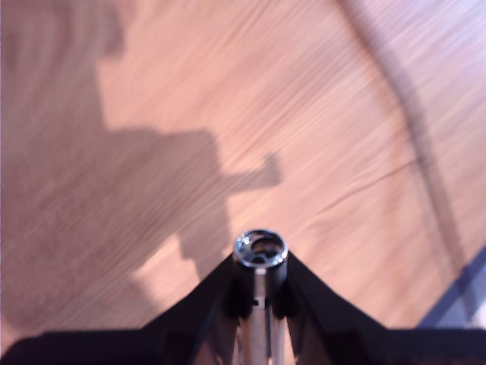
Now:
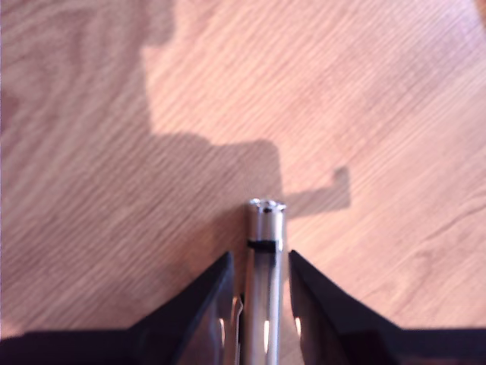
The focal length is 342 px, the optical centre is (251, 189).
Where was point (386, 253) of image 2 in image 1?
[286, 223]
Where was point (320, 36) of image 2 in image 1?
[221, 48]
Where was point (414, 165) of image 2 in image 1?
[305, 151]
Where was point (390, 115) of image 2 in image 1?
[283, 111]
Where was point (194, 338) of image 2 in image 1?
on the gripper
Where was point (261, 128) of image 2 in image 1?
[175, 117]
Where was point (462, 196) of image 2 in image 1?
[348, 178]
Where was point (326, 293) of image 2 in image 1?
on the gripper
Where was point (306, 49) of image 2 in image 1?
[210, 57]
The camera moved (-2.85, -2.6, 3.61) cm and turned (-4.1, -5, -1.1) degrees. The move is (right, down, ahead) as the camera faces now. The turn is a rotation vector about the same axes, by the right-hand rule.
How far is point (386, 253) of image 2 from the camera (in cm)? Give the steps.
Same point in image 1: (286, 223)
Lens distortion: small
Without the rotation = (286, 223) rotated by (4.1, 5, 1.1) degrees = (316, 200)
Shift in x = 316 - 386 = -70 px
Pixels from centre = 316 - 251 = 65 px
Depth = (focal length * move right - pixels from centre * move ahead) / shift = (342 * (-2.85) - 65 * 3.61) / (-70) = (-974.7 - 234.65) / (-70) = -1209.35 / (-70) = 17.3 cm
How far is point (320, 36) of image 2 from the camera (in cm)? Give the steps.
Same point in image 1: (221, 48)
Lens distortion: small
Without the rotation = (221, 48) rotated by (4.1, 5, 1.1) degrees = (253, 19)
Shift in x = 253 - 320 = -67 px
Pixels from centre = 253 - 251 = 2 px
Depth = (focal length * move right - pixels from centre * move ahead) / shift = (342 * (-2.85) - 2 * 3.61) / (-67) = (-974.7 - 7.22) / (-67) = -981.92 / (-67) = 14.7 cm
